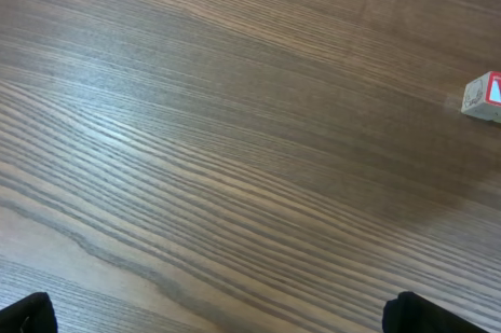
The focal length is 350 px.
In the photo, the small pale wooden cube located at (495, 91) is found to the right of the gripper.
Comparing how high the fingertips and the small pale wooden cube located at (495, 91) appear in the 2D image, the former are lower.
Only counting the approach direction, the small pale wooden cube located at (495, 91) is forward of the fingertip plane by 23.8 centimeters.
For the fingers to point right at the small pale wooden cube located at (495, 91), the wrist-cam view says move up.
